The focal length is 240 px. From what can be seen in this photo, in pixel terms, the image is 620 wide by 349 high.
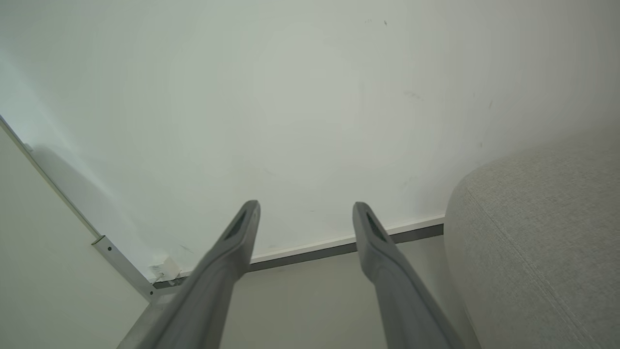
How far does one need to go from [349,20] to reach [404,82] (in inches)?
6.91

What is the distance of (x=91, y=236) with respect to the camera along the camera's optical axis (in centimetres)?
73.2

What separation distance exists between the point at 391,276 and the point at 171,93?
733mm

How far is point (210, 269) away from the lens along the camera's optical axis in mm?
74

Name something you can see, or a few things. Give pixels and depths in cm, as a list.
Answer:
- grey seat [537,242]: 23.8 cm

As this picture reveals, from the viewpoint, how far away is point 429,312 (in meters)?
0.061

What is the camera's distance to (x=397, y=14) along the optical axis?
0.466 m

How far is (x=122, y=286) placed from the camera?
0.776 m

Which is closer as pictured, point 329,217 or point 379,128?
point 379,128

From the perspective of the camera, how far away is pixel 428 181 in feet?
2.090

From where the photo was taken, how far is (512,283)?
0.244 meters

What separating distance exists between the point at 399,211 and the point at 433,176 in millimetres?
137

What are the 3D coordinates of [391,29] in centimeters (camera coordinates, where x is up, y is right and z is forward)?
(34.2, 16.9, 48.1)

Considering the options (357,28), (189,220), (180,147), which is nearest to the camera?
(357,28)

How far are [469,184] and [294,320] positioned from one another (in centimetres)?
56.7

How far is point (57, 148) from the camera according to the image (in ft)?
2.501

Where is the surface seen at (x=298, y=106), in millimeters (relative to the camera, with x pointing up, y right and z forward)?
(218, -31, 587)

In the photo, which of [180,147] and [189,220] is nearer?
[180,147]
